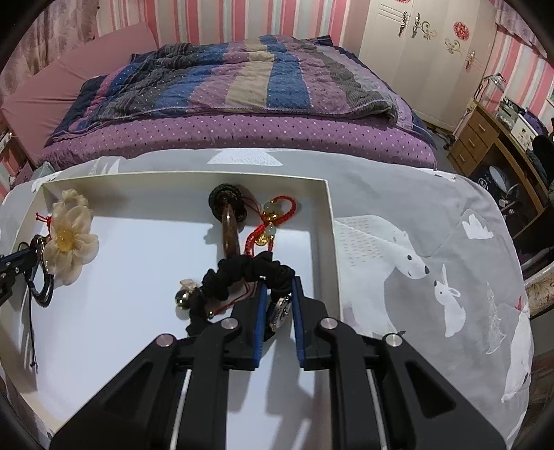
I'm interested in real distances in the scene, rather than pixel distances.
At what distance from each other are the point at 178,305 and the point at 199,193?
0.276 ft

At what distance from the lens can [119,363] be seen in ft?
0.317

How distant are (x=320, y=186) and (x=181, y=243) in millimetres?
111

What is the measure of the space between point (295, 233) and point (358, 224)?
55mm

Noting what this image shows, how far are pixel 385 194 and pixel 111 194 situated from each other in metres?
0.259

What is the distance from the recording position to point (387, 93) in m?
0.731

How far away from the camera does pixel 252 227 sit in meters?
0.160

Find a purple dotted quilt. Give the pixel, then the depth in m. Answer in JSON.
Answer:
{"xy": [242, 131], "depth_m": 0.686}

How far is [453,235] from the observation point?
16.9 centimetres

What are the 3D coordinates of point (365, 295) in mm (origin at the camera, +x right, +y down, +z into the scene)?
(63, 49, 139)

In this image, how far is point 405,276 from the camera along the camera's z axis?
146mm

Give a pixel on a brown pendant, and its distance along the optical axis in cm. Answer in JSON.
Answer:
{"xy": [228, 214], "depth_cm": 13.5}

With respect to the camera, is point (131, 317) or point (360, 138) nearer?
point (131, 317)

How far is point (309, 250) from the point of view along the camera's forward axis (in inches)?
6.10

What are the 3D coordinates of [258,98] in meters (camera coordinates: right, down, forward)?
(-0.071, -0.487, 0.696)

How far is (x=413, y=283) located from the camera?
14.2cm

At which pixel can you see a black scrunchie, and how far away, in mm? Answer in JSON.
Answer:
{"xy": [238, 273], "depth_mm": 115}

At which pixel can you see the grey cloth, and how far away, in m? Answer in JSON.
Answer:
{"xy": [416, 225], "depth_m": 0.172}

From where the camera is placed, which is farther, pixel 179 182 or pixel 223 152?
pixel 223 152

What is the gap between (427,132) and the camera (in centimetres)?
72.0

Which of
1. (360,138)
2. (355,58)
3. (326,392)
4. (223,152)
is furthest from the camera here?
(355,58)
